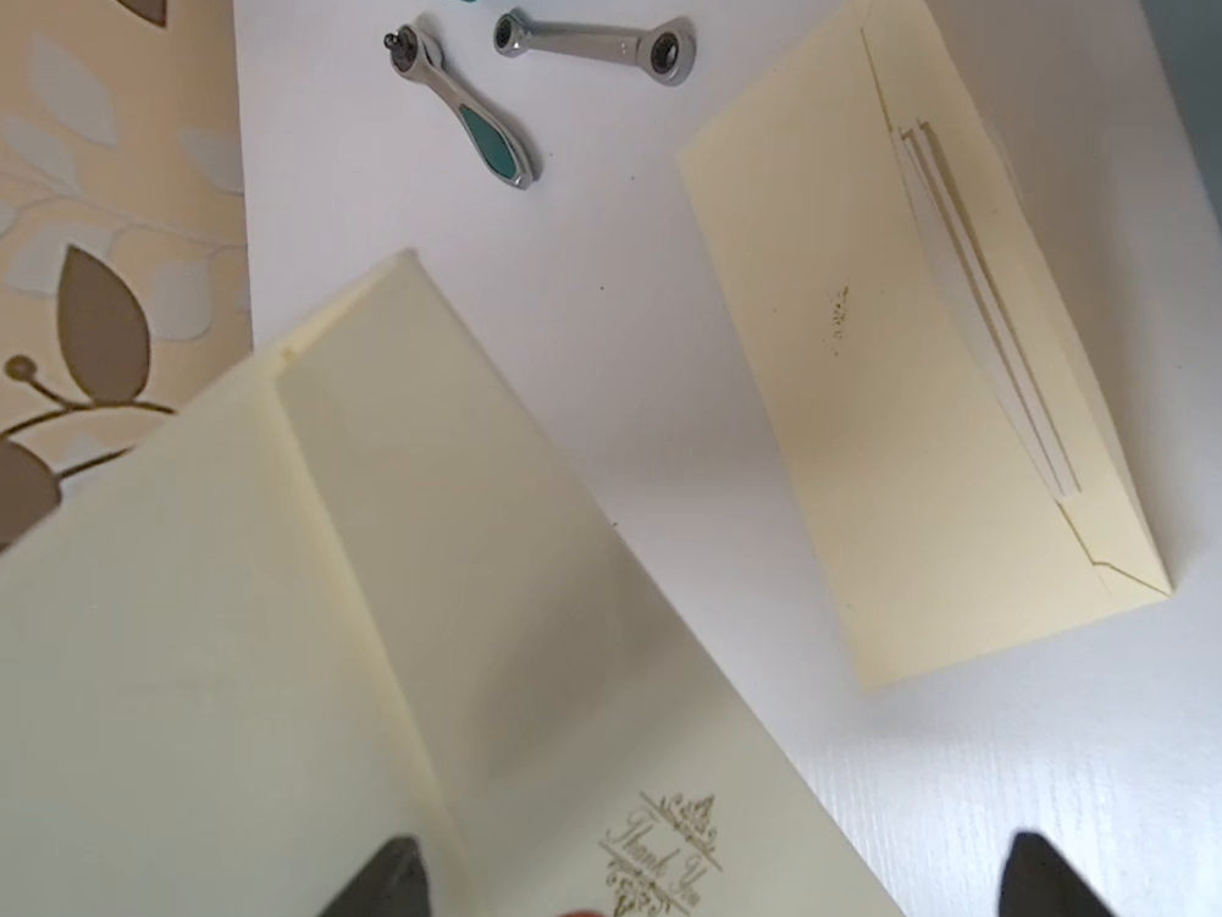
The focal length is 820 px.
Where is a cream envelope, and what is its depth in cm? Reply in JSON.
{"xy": [891, 297], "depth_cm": 29.1}
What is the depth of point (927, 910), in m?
0.28
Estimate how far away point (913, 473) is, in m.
0.29
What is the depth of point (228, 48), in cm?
71.8
